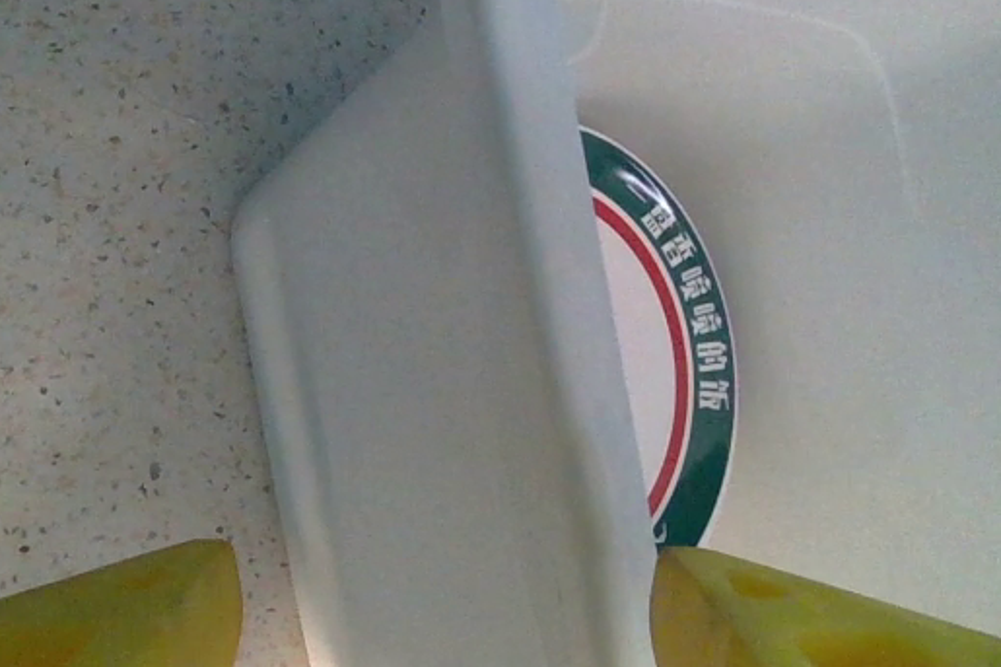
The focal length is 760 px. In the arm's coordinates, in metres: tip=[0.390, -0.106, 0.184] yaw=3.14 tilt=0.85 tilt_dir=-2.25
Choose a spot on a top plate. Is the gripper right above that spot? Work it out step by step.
Top plate: pixel (696, 331)
Spot straight below the gripper: (128, 487)
Offset right in the image ≈ 0.201 m
Offset up in the image ≈ 0.056 m
Image right, in the arm's axes = (cos(yaw), sin(yaw)) = (cos(3.14), sin(3.14)) = (-1.000, 0.002)
Image up, in the arm's axes = (-sin(yaw), cos(yaw)) = (-0.002, -1.000)
Move = offset right * image right + offset up * image up = 0.201 * (-1.000, 0.002) + 0.056 * (-0.002, -1.000) = (-0.201, -0.056) m
Target = tip + move = (0.390, -0.106) + (-0.201, -0.056) = (0.189, -0.162) m
Distance to move = sqrt((-0.201)^2 + (-0.056)^2) = 0.209 m
Lined up (within 0.02 m)? 0.209 >= 0.02, so no
